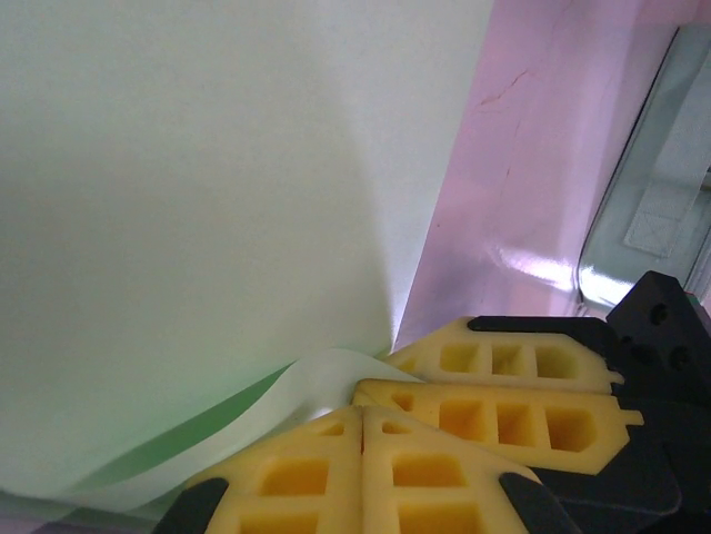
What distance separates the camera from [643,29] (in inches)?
10.67

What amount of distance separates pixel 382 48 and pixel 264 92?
0.03m

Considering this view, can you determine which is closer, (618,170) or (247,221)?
(247,221)

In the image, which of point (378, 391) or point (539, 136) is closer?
point (378, 391)

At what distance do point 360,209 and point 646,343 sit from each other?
9.3 centimetres

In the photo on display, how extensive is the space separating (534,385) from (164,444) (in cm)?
8.4

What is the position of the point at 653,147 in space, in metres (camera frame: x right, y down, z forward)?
(0.242, -0.097, 0.352)

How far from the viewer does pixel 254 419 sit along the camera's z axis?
8.3 centimetres

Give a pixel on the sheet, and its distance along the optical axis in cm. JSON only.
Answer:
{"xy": [200, 200], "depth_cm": 6.4}

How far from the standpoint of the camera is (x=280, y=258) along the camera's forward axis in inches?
3.22

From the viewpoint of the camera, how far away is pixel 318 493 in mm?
71

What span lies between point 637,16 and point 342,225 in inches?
10.22

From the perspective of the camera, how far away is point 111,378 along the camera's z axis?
6.2cm

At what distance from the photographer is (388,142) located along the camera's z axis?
0.317 ft

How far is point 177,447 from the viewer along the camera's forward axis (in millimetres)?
77

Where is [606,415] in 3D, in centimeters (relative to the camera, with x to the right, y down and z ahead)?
(5.6, 3.4, 9.8)

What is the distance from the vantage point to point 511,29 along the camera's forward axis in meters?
0.13

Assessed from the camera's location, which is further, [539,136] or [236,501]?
[539,136]
